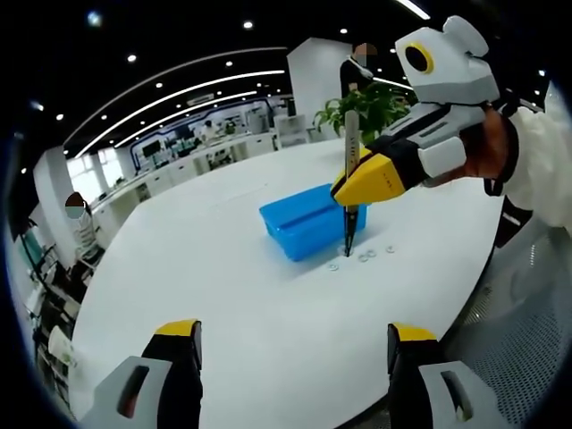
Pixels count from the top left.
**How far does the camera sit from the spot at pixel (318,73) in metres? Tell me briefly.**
It's about 2.34 metres away.

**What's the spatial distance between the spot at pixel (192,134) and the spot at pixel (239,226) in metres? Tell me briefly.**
~5.48 metres

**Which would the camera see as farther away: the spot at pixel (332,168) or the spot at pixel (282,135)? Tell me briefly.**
The spot at pixel (282,135).

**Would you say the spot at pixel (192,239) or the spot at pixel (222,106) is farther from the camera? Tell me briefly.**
The spot at pixel (222,106) is more distant.

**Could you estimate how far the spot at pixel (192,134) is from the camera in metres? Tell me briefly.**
It's roughly 4.21 metres from the lens.

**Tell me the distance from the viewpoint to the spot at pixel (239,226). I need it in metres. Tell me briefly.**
Looks like 0.40 metres.

